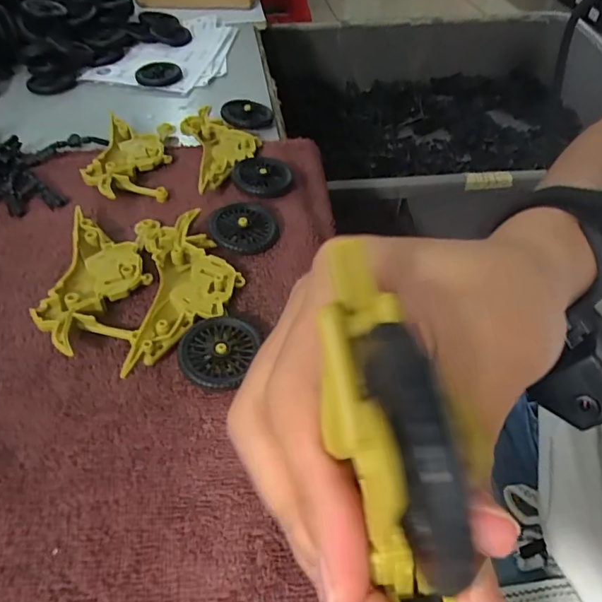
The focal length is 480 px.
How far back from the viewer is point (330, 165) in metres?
0.590

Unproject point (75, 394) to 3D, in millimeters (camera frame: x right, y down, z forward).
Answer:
(-100, 41, 216)

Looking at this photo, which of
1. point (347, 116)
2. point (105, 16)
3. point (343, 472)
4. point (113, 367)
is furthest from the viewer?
point (347, 116)

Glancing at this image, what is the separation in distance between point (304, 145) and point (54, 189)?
0.168 meters

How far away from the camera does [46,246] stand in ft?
0.931

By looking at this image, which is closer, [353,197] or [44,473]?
[44,473]

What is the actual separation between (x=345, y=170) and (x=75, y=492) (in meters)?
0.492

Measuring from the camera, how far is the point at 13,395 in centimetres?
21.6

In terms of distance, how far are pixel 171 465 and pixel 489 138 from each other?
1.955ft

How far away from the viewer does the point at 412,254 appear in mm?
128

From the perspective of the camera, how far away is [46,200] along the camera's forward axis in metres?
0.308

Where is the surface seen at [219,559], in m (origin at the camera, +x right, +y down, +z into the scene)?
(-0.029, 0.091, 0.169)

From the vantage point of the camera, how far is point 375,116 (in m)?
0.651

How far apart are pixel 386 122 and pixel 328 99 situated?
0.297ft

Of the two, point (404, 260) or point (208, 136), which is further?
point (208, 136)

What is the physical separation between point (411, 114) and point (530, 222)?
50.7cm

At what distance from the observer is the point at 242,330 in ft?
0.744

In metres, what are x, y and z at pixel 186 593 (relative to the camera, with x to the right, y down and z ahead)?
(-0.038, 0.099, 0.163)

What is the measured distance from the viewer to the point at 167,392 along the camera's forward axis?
0.213 m

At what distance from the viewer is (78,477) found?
7.51 inches

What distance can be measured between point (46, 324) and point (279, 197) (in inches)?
5.86

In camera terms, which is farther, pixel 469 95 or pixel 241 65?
pixel 469 95

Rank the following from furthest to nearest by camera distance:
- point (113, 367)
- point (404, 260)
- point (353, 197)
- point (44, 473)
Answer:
point (353, 197), point (113, 367), point (44, 473), point (404, 260)
